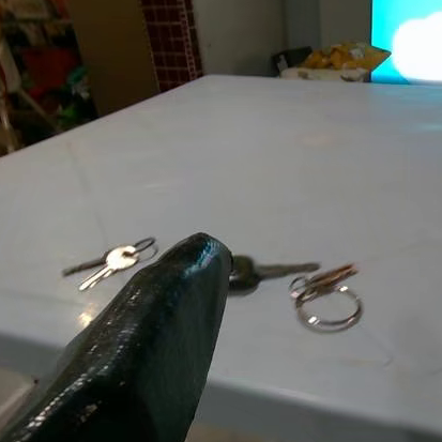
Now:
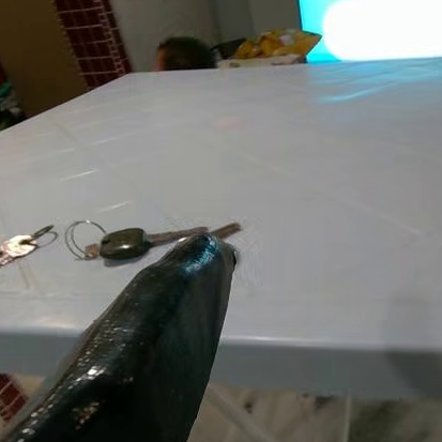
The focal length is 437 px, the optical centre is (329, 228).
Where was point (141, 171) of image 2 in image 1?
[236, 187]
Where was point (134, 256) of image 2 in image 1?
[244, 288]
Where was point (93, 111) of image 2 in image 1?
[174, 111]
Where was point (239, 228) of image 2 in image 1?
[352, 271]
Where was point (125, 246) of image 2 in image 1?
[235, 277]
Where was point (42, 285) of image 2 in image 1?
hidden
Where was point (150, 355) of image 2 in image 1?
on the gripper
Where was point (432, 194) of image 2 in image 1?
out of view
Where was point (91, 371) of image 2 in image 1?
on the gripper
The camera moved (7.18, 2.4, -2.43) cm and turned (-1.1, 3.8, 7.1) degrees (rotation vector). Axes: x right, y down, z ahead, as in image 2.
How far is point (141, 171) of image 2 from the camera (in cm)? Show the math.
Match in image 1: (236, 187)
Lens distortion: small
Corrected for the turn = (236, 187) rotated by (1.1, -3.8, -7.1) degrees = (200, 192)
Parallax in x = 200 - 141 = 59 px
Pixels from centre = 200 - 329 = -129 px
Depth = (focal length · move right - pixels from centre · move ahead) / parallax = (437 · 7.18 - (-129) · (-2.43)) / 59 = (3137.66 - 313.47) / 59 = 2824.19 / 59 = 47.9 cm
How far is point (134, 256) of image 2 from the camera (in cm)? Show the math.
Match in image 1: (244, 288)
Lens distortion: small
Corrected for the turn = (244, 288) rotated by (1.1, -3.8, -7.1) degrees = (222, 292)
Parallax in x = 222 - 134 = 88 px
Pixels from centre = 222 - 329 = -107 px
Depth = (focal length · move right - pixels from centre · move ahead) / parallax = (437 · 7.18 - (-107) · (-2.43)) / 88 = (3137.66 - 260.01) / 88 = 2877.65 / 88 = 32.7 cm
